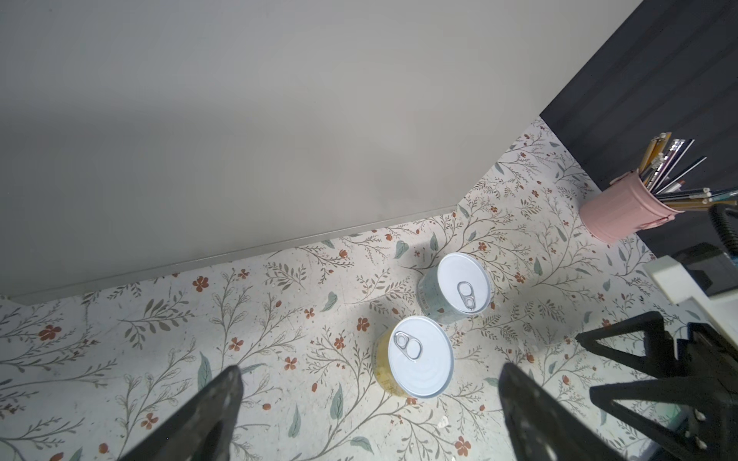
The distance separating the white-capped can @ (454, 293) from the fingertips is 247 mm.
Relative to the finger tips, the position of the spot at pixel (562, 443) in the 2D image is lower.
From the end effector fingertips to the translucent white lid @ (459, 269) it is 268 mm.
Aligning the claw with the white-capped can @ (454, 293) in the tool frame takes 107 mm right and 119 mm down.
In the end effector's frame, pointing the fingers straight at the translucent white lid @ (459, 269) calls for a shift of 120 mm right and 105 mm down.
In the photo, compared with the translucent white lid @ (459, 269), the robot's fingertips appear lower.
